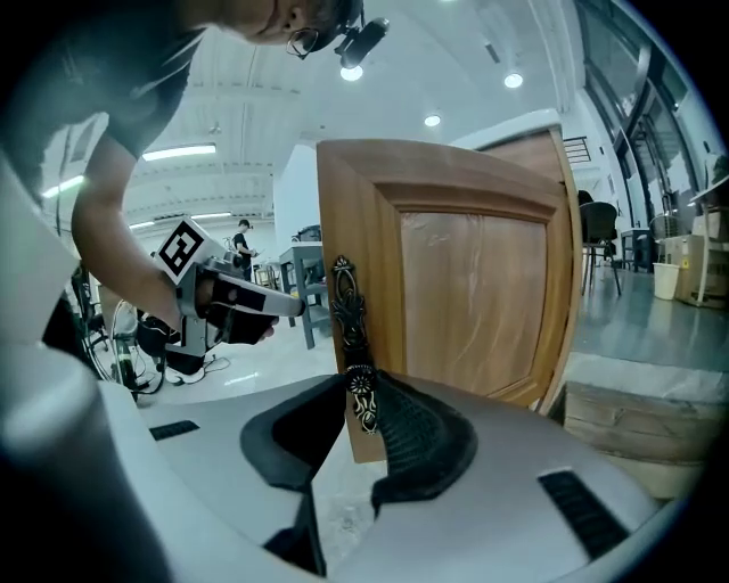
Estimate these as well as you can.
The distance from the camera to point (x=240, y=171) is 2.58 m.
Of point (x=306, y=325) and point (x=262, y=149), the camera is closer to point (x=306, y=325).
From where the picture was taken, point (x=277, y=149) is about 2.32 m away.
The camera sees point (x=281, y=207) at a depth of 2.93 m.
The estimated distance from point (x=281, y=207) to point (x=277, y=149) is 1.05 m.
